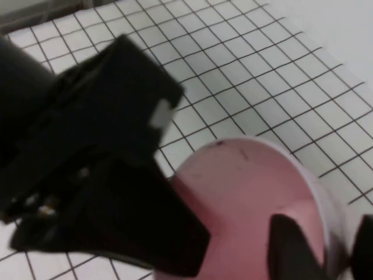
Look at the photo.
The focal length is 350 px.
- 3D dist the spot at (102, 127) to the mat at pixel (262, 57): 21 inches
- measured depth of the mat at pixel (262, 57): 23 inches
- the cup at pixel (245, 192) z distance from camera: 6 inches
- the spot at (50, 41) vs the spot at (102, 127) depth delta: 19 inches
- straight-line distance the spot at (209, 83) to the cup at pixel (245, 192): 16 inches
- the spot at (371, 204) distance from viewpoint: 18 inches
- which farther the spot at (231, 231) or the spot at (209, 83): the spot at (209, 83)
